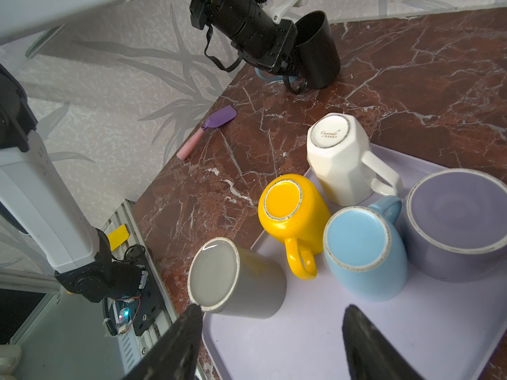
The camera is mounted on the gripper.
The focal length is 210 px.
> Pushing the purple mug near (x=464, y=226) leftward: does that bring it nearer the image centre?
Yes
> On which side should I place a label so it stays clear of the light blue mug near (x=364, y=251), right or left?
Left
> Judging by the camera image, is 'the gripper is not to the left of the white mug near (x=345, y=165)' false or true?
False
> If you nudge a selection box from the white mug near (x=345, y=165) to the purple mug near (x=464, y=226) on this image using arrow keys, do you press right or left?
Right
